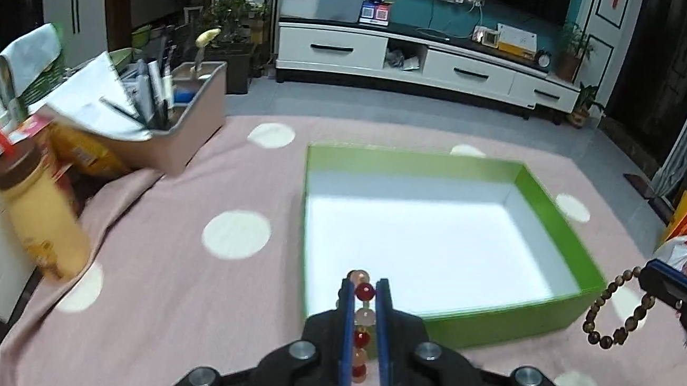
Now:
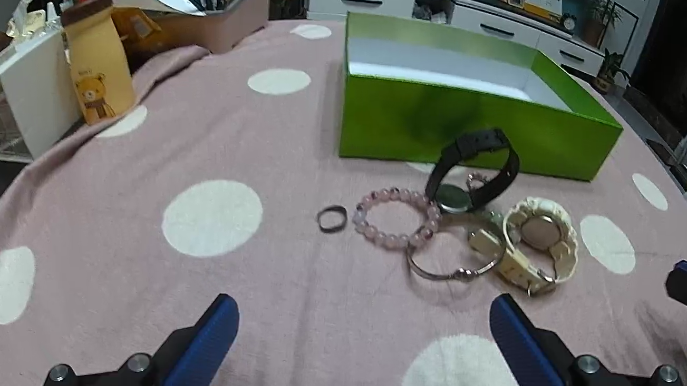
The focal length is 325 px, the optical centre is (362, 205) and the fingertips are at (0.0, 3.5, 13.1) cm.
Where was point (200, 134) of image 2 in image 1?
[162, 321]
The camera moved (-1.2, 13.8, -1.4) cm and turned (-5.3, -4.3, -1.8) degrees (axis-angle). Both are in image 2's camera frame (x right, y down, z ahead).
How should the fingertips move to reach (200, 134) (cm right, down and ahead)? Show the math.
In image 1: (162, 321)
Lens distortion: too large to triangulate
Depth ≈ 26.3 cm
Right of the camera ≈ -14.7 cm
Down from the camera ≈ -6.4 cm
From the fingertips = (right, down, depth) - fingertips = (-14.7, -6.4, 26.3) - (0.0, 3.5, 13.1) = (-14.7, -9.9, 13.2) cm
Between the fingers? no
